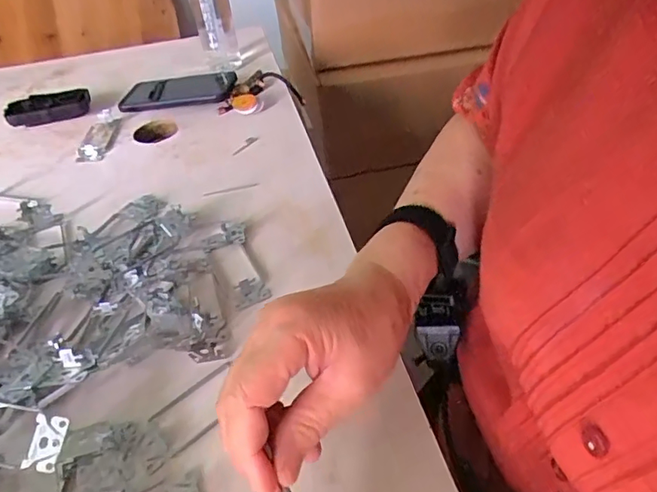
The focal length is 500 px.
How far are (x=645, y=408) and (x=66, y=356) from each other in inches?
13.56

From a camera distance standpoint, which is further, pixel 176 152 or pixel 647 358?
pixel 176 152

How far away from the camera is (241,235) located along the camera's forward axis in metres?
0.48

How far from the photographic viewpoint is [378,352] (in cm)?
26.6

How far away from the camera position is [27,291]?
0.46m

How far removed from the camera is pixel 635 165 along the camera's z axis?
204 mm

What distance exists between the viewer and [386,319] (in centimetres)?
27.7

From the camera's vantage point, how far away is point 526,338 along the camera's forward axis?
245 millimetres

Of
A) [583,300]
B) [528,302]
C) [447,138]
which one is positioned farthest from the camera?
[447,138]

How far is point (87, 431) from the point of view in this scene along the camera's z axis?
1.070 feet

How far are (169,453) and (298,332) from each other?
157 millimetres

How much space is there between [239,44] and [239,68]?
54 millimetres

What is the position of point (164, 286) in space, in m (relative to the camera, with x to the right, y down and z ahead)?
(-0.142, 0.035, 0.433)

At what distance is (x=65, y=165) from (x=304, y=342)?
50.6cm

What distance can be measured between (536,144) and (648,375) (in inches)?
4.59

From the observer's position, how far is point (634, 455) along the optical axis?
0.20 m

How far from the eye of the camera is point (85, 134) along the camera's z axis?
65.8cm

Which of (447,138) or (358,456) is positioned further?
(447,138)

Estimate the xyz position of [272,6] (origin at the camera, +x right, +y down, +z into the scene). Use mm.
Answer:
(-140, -597, 1241)

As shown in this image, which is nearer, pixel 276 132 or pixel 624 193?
pixel 624 193

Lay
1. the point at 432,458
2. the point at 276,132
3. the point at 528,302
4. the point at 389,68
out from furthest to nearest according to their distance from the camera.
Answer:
1. the point at 389,68
2. the point at 276,132
3. the point at 432,458
4. the point at 528,302

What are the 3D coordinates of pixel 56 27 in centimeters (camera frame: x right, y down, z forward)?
(-80.1, -64.6, 147.2)

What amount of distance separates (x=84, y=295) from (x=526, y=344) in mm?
363
